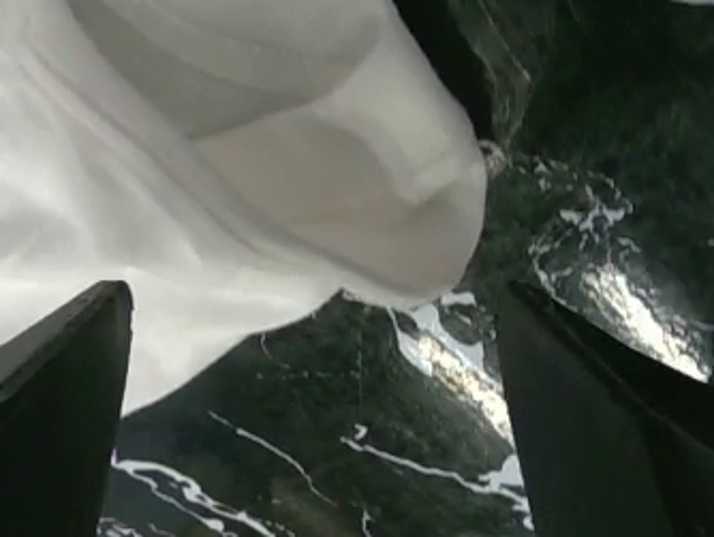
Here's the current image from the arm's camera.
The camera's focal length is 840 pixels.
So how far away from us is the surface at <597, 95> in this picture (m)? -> 0.149
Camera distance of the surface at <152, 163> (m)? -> 0.144
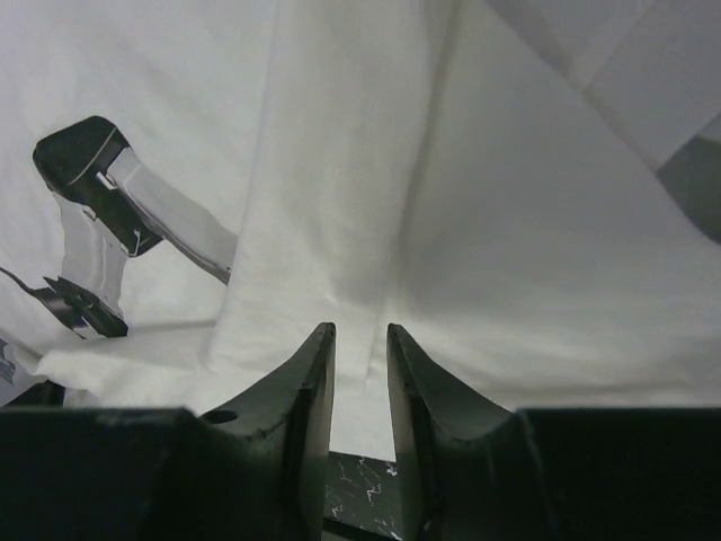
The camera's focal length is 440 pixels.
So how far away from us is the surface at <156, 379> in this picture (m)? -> 0.312
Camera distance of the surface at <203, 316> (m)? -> 0.232
